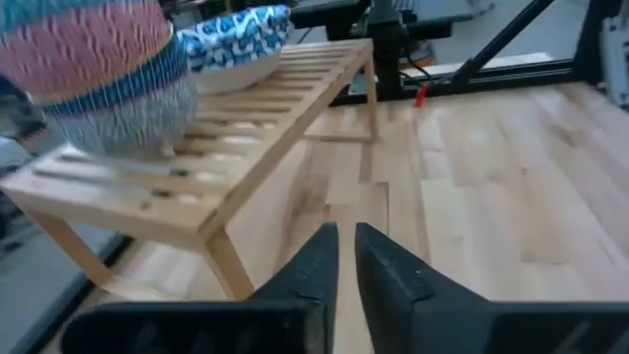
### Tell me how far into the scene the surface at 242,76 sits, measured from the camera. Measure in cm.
35.3 cm

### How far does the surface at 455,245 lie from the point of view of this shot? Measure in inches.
13.7 in

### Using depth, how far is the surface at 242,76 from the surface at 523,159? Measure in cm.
39.4 cm

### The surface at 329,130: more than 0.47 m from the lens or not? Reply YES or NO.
YES

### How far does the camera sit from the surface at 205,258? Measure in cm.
21.2 cm

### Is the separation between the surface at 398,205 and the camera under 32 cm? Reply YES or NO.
NO

